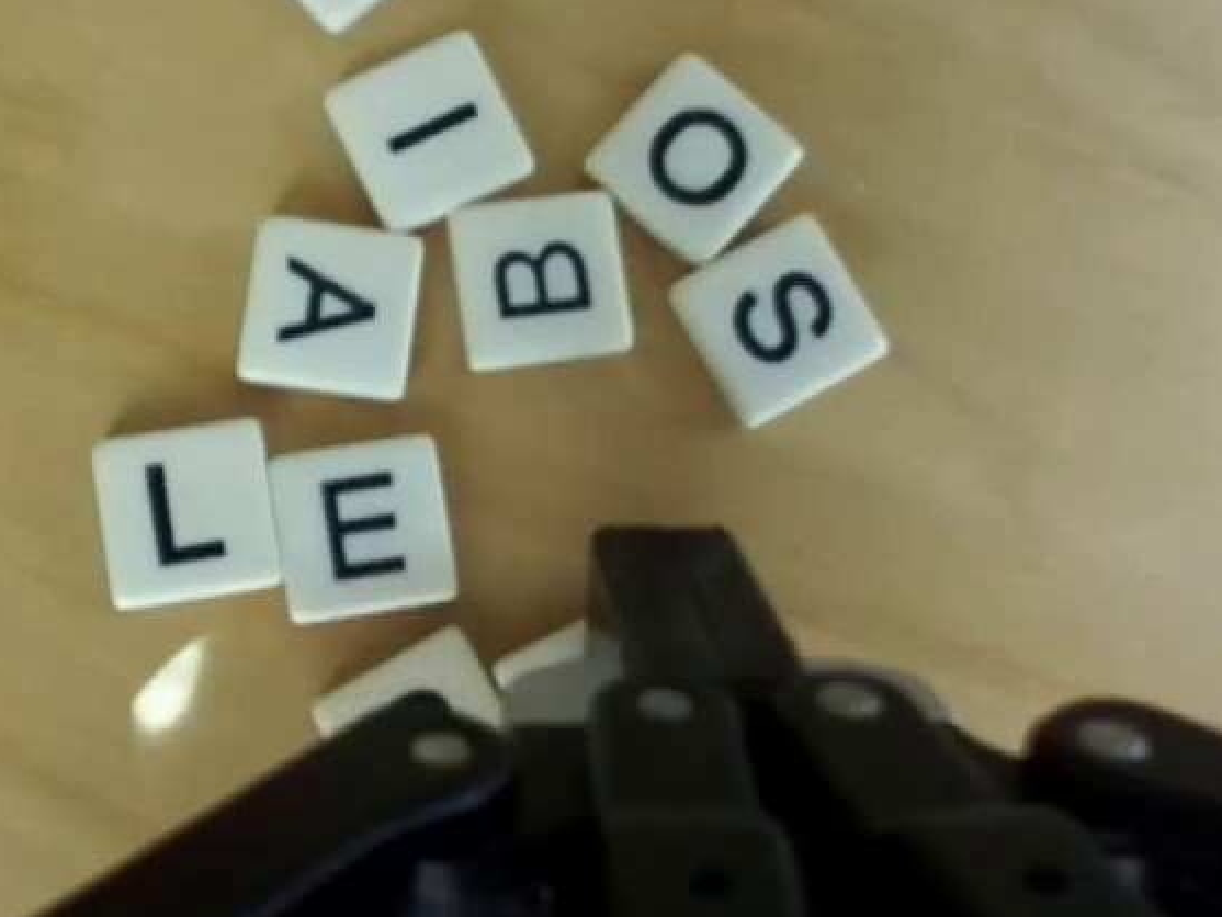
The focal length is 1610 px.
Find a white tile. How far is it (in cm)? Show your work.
Location: (435, 148)
Endpoints: (356, 169), (501, 96)
Span in the image = sqrt((501 - 356)^2 + (169 - 96)^2) = 162 px
True span ≈ 1.9 cm
Depth = focal length * true span / span in the image = 1610 * 1.9 / 162 = 18.9 cm
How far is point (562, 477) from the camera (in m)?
0.181
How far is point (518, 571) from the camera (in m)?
0.180
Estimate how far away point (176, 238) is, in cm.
18.3
